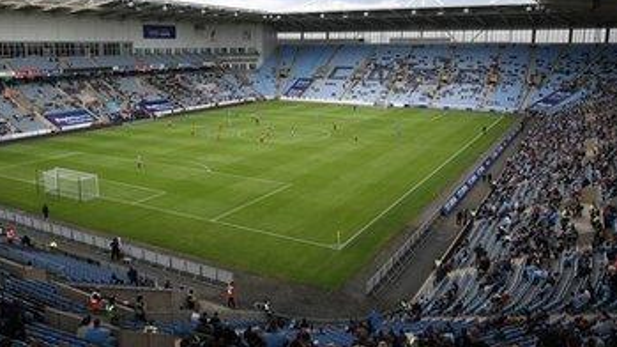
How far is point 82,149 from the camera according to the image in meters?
45.6

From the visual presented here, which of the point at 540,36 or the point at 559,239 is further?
the point at 540,36

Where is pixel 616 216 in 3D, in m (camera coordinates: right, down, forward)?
(10.66, 1.48, 22.62)

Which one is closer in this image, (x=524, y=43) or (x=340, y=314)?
(x=340, y=314)

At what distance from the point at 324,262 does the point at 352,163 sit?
56.5 feet

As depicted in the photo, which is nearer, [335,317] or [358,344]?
[358,344]

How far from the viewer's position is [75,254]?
25.2 meters

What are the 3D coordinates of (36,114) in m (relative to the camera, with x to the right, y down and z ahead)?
(-24.52, -5.31, 53.95)

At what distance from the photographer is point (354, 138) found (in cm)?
5014

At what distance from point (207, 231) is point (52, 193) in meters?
10.8

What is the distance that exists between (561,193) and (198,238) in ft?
53.8

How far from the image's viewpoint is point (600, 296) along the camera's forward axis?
17119mm

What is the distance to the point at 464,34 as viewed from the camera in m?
80.6

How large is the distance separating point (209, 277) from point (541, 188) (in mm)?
17169

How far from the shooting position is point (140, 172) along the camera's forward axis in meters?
38.1

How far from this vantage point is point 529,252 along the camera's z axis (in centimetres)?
2245

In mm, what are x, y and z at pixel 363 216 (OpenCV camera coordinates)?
(2602, 2087, 30567)

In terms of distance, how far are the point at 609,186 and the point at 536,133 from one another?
2187 centimetres

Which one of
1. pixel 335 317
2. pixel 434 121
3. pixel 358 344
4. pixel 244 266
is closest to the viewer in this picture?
pixel 358 344

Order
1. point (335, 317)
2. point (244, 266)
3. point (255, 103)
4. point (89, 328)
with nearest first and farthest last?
1. point (89, 328)
2. point (335, 317)
3. point (244, 266)
4. point (255, 103)

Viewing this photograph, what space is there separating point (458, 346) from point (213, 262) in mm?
14908

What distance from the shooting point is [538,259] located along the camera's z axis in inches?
844

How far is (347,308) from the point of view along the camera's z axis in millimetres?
21449
